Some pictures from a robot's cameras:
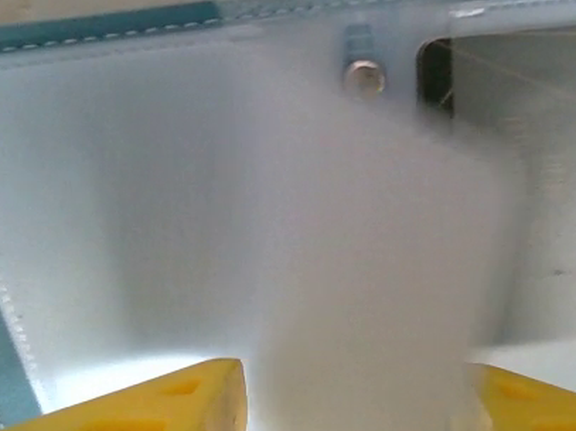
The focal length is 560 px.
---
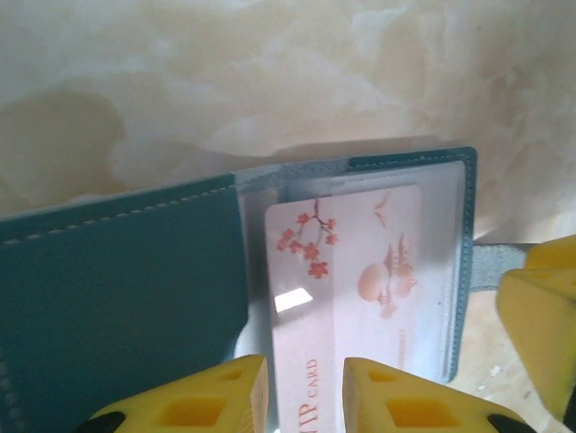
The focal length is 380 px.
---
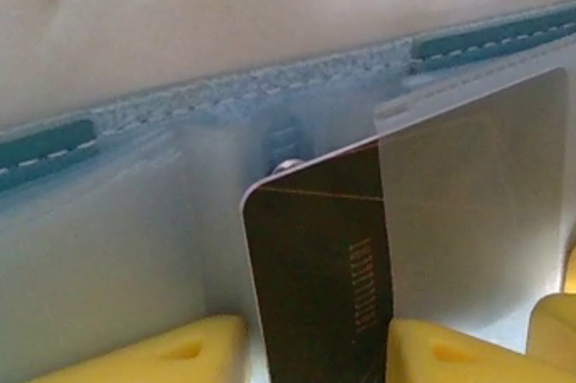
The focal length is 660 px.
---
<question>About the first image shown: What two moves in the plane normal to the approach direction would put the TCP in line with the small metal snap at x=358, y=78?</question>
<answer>Right: 1 millimetre, then up: 47 millimetres.</answer>
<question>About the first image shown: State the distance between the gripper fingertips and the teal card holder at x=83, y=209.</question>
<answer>60 millimetres.</answer>
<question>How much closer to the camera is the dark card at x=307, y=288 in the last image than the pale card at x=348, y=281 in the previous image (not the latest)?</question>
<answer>27 millimetres.</answer>
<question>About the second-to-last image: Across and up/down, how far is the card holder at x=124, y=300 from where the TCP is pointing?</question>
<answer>Left: 37 millimetres, then up: 26 millimetres.</answer>
